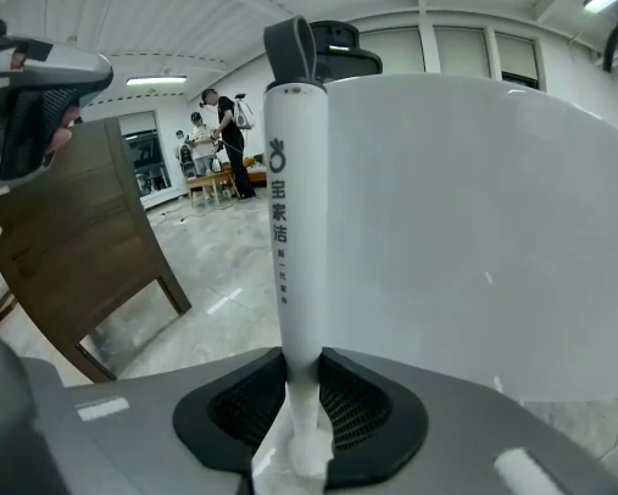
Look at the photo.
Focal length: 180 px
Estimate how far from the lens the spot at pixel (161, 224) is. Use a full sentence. In camera coordinates, the spot at pixel (161, 224) has a depth of 2.02 m.
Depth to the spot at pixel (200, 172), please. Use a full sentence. The estimated depth of the spot at pixel (200, 172) from the camera is 2.67 m.
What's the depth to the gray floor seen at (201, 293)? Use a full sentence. Seen from the camera, the gray floor seen at (201, 293) lies at a depth of 0.74 m.
